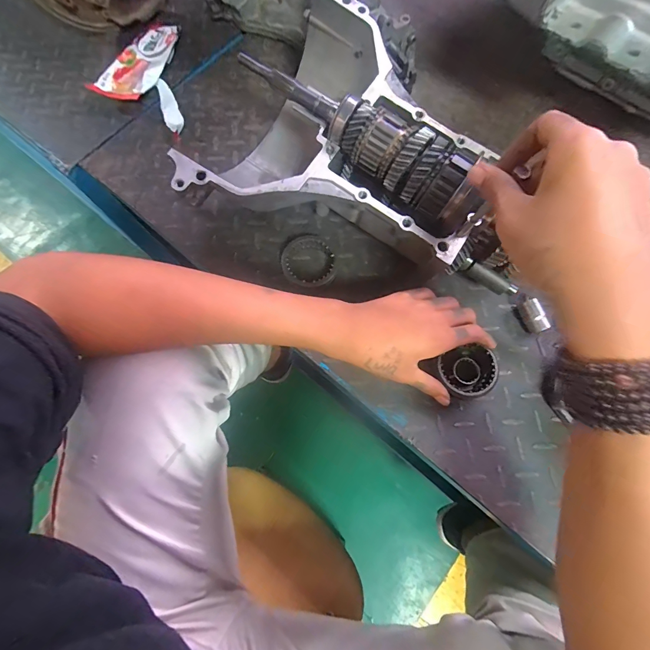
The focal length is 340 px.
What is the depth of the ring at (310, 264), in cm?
43.2
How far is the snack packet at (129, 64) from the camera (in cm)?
53.7
